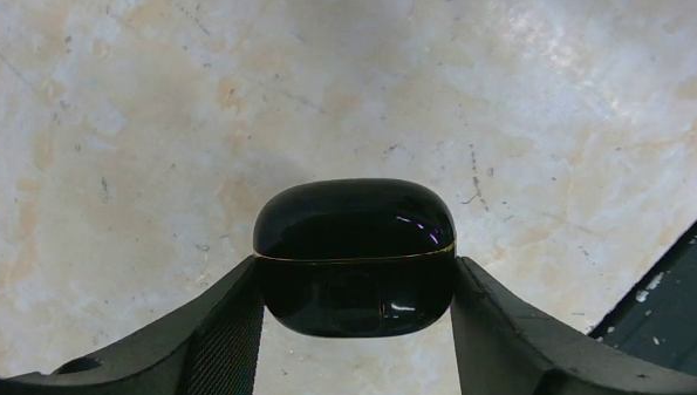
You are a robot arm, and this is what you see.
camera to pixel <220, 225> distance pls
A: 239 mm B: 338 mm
A
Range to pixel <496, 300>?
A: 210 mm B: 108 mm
B
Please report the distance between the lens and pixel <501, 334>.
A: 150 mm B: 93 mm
B
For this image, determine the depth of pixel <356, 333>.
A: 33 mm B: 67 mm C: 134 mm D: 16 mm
C
